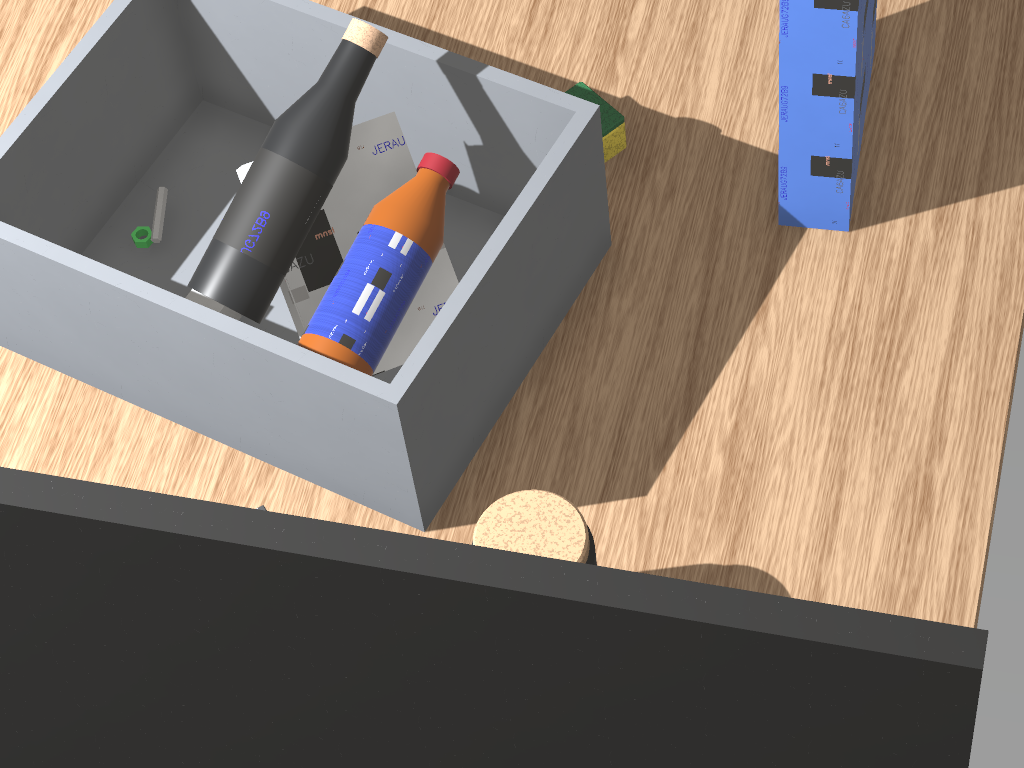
Question: What is the Euclidean distance between the nut located at 140,233 and the bottle located at 288,183? Answer in feet. No need to be exact.
Answer: Approx. 1 foot.

Question: Give me the range from the camera to the bottle located at 288,183. Answer in feet. No need to be exact.
Answer: Approx. 6 feet.

Question: what is distance of the nut located at 140,233 to the camera
Answer in feet. No need to be exact.
Answer: Approx. 7 feet.

Question: Depth estimate for the point at 719,253, please. Answer in feet. No need to be exact.
Answer: Approx. 7 feet.

